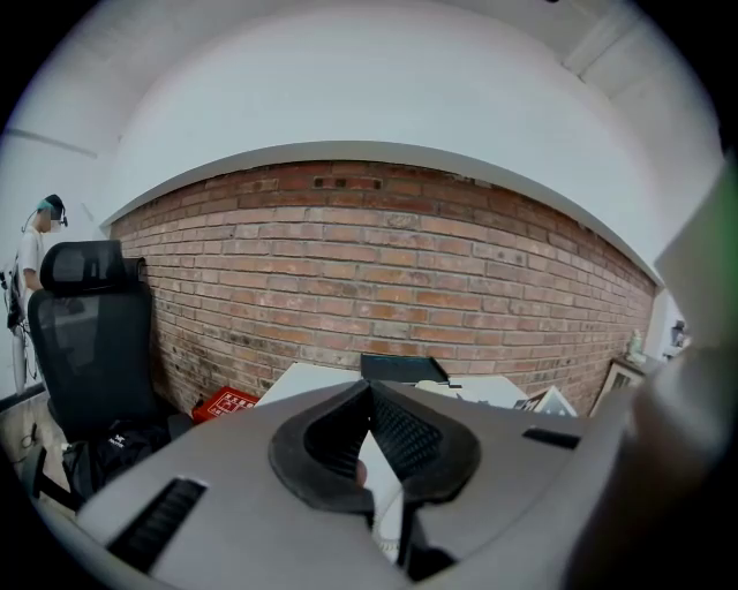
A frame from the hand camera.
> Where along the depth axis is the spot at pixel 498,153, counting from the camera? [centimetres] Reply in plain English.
34.7 centimeters, roughly.
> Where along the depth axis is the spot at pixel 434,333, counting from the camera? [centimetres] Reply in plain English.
55.1 centimeters, roughly.
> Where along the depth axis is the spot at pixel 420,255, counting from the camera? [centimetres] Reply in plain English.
52.7 centimeters, roughly.
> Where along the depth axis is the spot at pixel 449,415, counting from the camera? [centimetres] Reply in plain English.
6.3 centimeters, roughly.
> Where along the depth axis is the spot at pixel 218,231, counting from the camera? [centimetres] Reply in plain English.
54.9 centimeters, roughly.
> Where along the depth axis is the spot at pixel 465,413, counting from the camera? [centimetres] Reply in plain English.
6.4 centimeters, roughly.
